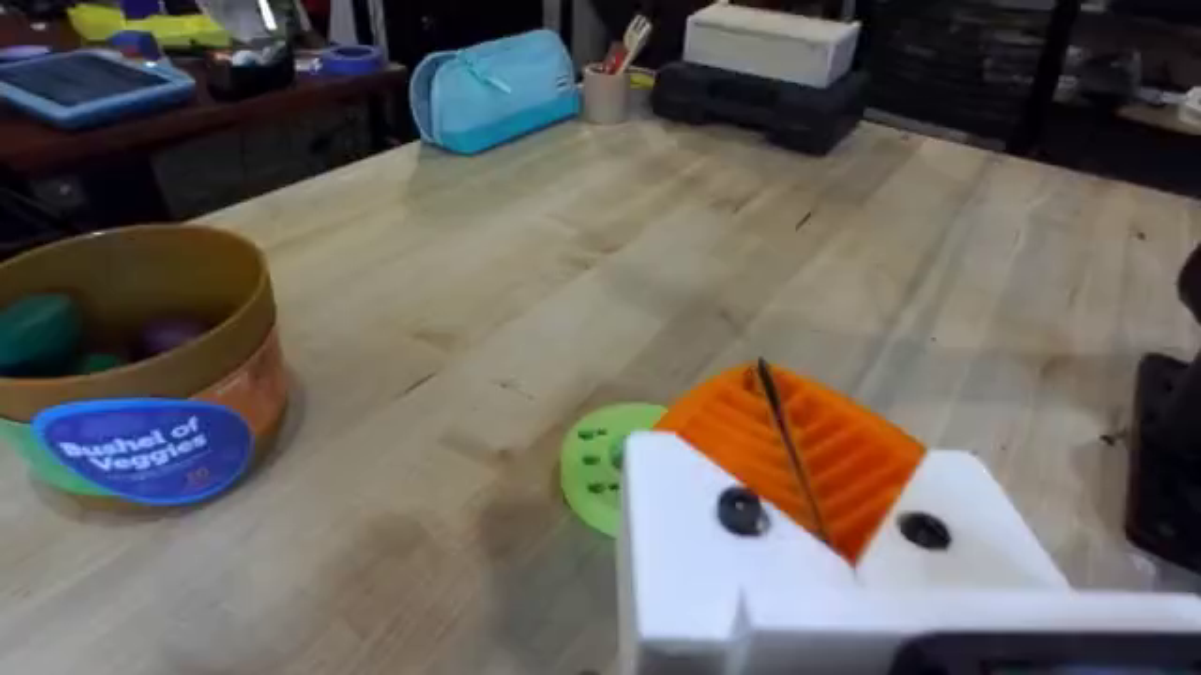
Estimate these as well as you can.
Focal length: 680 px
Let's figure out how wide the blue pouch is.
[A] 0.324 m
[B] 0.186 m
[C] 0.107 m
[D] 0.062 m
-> C
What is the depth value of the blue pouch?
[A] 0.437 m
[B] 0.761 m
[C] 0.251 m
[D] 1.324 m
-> B
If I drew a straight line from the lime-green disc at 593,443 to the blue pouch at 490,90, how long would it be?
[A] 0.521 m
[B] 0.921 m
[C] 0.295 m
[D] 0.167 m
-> A
